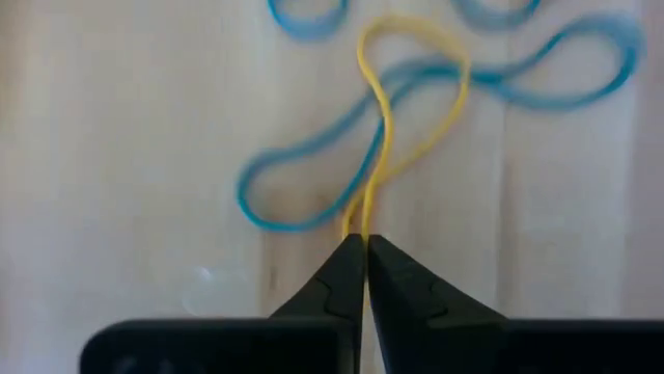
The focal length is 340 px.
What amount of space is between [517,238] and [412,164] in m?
0.047

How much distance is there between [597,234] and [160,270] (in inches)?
6.29

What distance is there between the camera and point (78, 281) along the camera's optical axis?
122 mm

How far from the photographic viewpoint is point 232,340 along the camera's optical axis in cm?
3.5

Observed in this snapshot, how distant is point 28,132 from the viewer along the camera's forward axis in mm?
119

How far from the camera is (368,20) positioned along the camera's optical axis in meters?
0.117

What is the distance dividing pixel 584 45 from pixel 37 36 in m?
0.193

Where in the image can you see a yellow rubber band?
(399, 104)

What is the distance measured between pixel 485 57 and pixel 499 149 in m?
0.033

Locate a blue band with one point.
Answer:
(312, 177)

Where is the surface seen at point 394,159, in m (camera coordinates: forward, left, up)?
(0.119, -0.021, 0.011)

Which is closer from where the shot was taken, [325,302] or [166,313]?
[325,302]

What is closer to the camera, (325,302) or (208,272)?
(325,302)

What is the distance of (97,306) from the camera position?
12.3cm

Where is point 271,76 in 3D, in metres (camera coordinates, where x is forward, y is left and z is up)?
(0.118, 0.022, 0.040)

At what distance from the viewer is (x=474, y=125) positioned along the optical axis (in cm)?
11.9

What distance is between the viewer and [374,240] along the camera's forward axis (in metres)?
0.101

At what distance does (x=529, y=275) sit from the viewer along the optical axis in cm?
12.2
